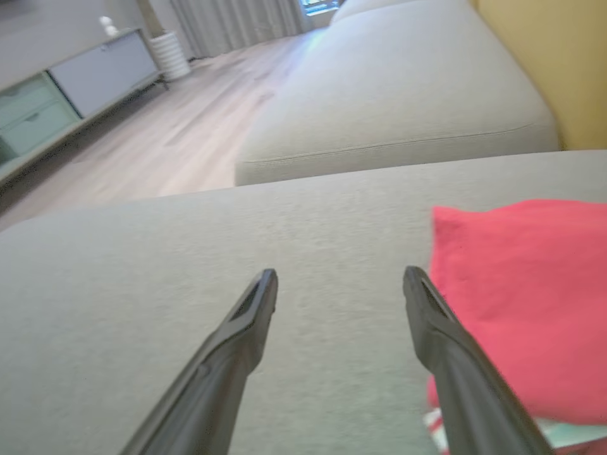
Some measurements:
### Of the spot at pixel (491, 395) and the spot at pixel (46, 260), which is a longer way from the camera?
the spot at pixel (46, 260)

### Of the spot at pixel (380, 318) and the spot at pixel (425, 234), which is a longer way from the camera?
the spot at pixel (425, 234)

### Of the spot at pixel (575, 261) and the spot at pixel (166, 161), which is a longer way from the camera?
the spot at pixel (166, 161)

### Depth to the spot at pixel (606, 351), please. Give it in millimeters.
111mm

